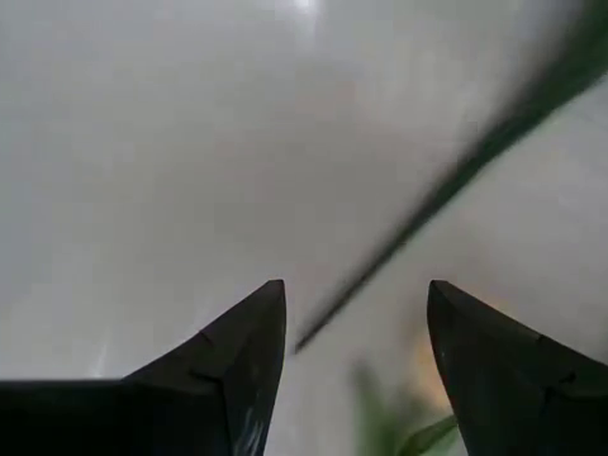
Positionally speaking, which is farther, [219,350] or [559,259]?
[559,259]

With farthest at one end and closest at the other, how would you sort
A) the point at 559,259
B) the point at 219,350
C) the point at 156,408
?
the point at 559,259, the point at 219,350, the point at 156,408

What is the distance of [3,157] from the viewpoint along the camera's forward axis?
0.580ft

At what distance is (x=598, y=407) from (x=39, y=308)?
221mm

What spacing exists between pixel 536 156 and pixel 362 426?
0.159 m

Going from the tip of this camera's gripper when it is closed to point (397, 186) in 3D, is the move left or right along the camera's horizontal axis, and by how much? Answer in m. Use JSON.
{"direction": "right", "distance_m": 0.026}

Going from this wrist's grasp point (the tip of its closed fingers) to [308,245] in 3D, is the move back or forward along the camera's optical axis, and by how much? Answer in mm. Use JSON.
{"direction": "forward", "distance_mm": 78}

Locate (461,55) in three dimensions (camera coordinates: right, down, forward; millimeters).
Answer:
(64, -70, 161)

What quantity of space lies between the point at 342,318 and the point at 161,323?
8.8 centimetres

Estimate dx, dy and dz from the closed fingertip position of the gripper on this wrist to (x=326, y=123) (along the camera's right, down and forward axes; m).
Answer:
(-0.006, -0.062, 0.061)

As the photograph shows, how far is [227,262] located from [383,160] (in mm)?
84

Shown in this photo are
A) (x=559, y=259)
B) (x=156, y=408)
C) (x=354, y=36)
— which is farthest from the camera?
(x=559, y=259)

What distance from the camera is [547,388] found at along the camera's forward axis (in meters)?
0.057

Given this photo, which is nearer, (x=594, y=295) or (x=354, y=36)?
(x=354, y=36)

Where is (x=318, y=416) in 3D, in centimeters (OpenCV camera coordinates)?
(0.8, 9.9, 21.4)

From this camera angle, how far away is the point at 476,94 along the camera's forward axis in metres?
0.165

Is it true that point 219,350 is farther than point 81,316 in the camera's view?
No

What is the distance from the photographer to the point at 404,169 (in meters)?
0.175

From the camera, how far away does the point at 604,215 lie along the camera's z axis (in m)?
0.178

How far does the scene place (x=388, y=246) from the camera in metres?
0.185

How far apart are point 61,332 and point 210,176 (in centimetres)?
10.9

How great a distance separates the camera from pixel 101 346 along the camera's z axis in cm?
20.3

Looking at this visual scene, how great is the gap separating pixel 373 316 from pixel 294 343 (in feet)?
0.136

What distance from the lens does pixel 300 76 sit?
165mm

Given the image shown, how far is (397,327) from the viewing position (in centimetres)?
19.7

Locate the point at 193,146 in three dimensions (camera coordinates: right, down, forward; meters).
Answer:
(-0.046, -0.034, 0.174)

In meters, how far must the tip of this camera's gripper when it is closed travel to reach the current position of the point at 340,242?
0.078
